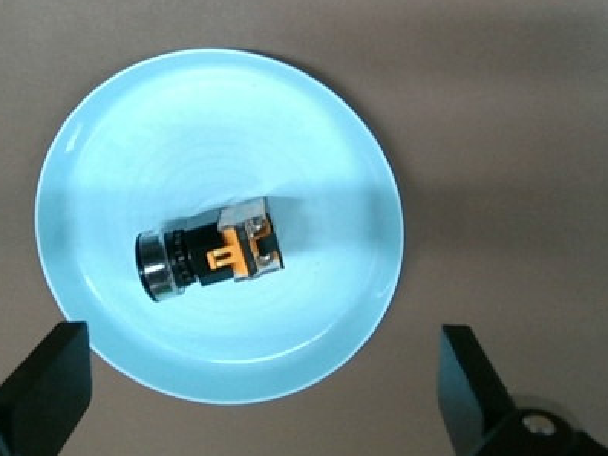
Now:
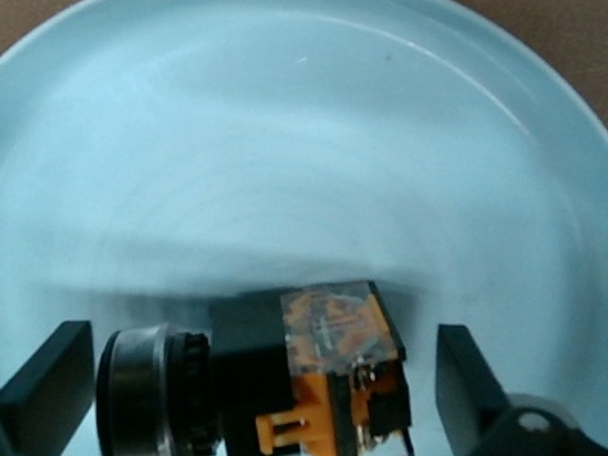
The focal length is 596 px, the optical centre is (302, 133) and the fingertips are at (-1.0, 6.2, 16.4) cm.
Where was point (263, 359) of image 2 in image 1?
[208, 229]
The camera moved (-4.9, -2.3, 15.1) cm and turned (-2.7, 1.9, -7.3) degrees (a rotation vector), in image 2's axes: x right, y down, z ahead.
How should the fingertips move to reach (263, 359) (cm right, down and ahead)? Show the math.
Match in image 1: (208, 229)
Lens distortion: small
Without the rotation = (208, 229) rotated by (2.7, -1.9, 7.3) degrees = (179, 187)
Parallax in y = 187 - 359 = -172 px
Pixels from centre = 187 - 133 = 54 px
Depth = (focal length · move down - pixels from centre · move ahead) / parallax = (596 · (-2.3) - 54 · 15.1) / (-172) = (-1370.8 - 815.4) / (-172) = -2186.2 / (-172) = 12.7 cm
Right of the camera = (x - centre x) · depth / focal length = (263 - 302) · 12.7 / 596 = -0.8 cm
Down from the camera = (y - centre y) · depth / focal length = (359 - 133) · 12.7 / 596 = 4.8 cm
Offset = (right, down, depth) - fingertips = (-0.8, 4.8, 12.7) - (-1.0, 6.2, 16.4) = (0.2, -1.4, -3.7) cm
Is that point where the fingertips would close? maybe
